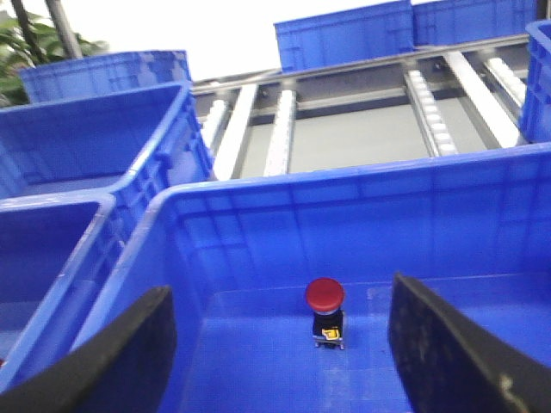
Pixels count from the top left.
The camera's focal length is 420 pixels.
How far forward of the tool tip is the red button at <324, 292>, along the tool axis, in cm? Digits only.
25.9
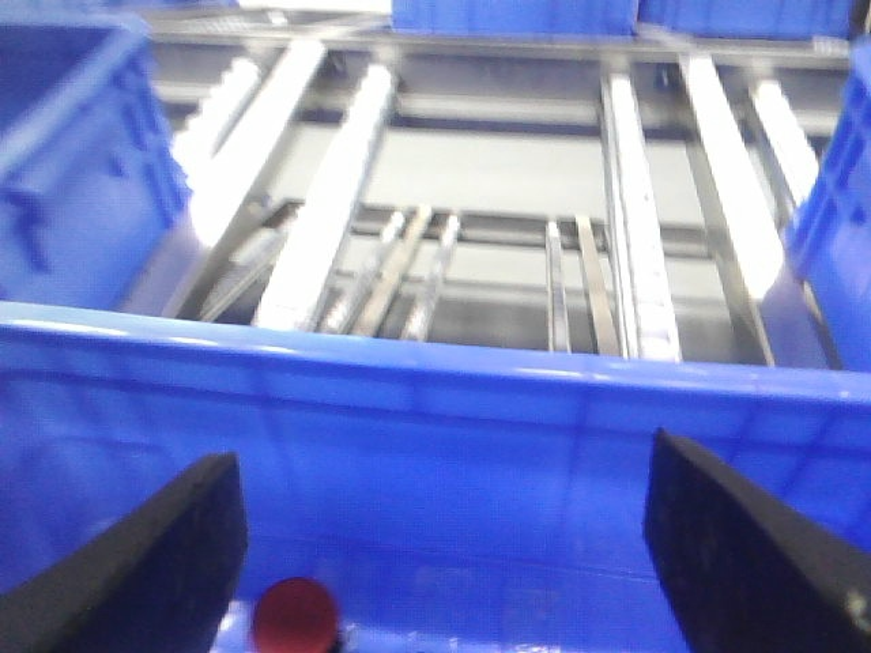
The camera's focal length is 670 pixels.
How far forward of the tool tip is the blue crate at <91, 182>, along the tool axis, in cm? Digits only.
37.5
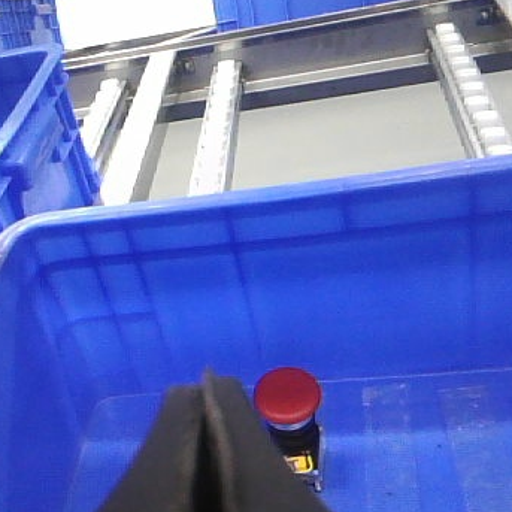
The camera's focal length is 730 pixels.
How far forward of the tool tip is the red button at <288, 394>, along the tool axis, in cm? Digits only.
26.4
